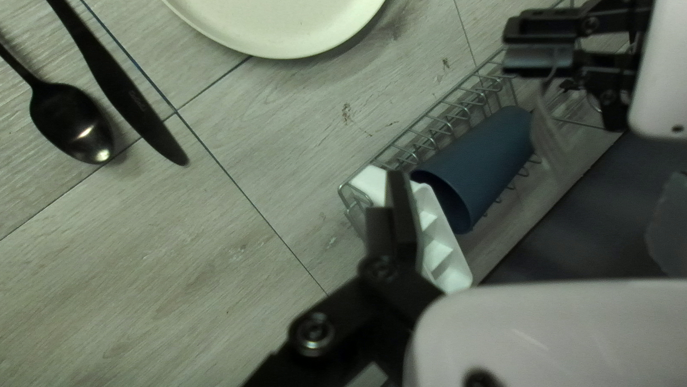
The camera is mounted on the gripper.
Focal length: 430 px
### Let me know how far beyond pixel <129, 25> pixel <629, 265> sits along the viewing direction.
0.275 m

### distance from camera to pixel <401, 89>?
0.472 m

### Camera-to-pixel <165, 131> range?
0.364 m

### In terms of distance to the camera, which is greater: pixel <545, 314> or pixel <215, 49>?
pixel <215, 49>

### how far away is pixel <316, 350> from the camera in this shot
0.094 m

